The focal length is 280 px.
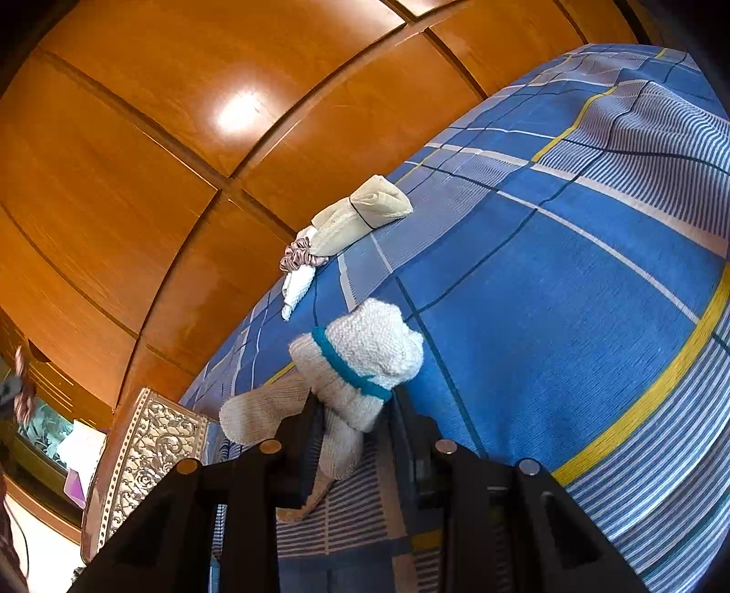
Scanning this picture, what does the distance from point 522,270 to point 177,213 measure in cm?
45.9

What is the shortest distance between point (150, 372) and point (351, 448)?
64.6 cm

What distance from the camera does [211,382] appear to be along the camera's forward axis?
15.52 inches

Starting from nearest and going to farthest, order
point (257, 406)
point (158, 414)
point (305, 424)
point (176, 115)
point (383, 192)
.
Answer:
1. point (305, 424)
2. point (257, 406)
3. point (158, 414)
4. point (383, 192)
5. point (176, 115)

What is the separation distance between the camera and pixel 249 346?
33.4cm

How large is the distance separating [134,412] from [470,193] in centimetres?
30.9

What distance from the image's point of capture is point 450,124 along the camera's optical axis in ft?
1.118

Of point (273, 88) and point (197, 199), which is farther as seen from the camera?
point (197, 199)

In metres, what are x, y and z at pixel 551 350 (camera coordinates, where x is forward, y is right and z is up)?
(0.087, 0.073, -0.013)

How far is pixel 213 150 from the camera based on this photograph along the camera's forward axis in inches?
12.39

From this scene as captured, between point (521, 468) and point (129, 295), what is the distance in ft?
2.004

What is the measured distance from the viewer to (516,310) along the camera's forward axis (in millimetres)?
109

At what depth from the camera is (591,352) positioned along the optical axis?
0.241 ft

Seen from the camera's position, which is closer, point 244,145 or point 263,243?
point 244,145

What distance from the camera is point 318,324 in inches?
9.22

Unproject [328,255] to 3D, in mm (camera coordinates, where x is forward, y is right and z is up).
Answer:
(288, -32, 64)

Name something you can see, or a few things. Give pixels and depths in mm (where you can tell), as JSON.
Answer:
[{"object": "wood panel wall", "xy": [136, 136]}, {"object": "beige cloth roll", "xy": [360, 214], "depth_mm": 251}, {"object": "white cloth roll", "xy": [299, 283], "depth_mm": 284}, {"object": "rolled white cloth", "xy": [360, 360], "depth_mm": 109}, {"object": "embossed silver box", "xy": [151, 451], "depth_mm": 142}]

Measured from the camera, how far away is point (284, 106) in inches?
11.81
